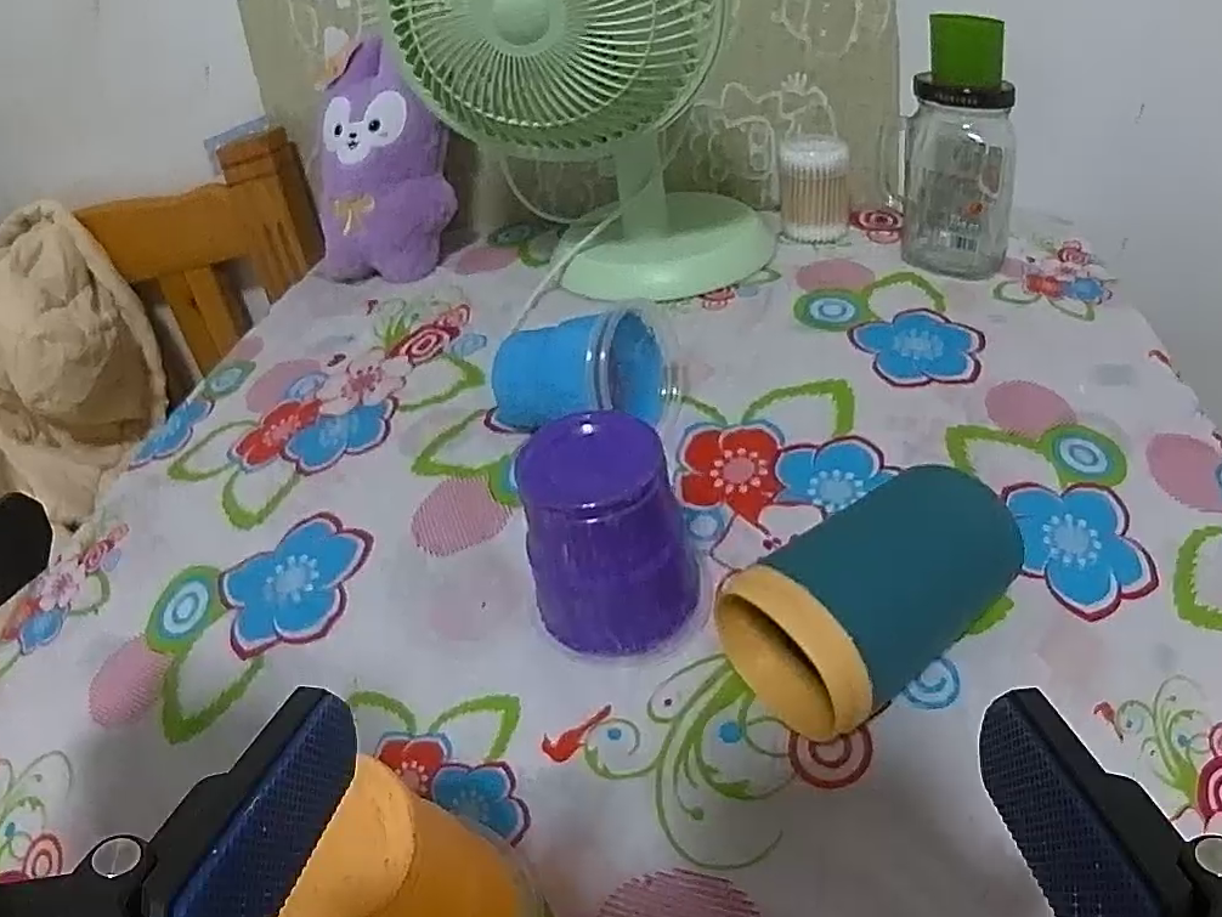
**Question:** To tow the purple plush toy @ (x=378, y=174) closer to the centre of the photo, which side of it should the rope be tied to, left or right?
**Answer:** right

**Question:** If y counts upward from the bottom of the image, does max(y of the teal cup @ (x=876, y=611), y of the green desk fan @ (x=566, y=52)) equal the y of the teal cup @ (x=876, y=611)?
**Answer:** no

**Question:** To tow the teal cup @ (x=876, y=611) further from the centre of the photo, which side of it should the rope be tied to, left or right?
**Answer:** right

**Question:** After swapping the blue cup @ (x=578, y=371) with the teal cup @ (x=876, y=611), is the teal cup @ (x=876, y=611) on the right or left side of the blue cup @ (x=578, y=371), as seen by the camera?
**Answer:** left

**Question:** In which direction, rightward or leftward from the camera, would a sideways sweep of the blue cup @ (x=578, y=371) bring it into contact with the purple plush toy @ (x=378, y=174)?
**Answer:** leftward

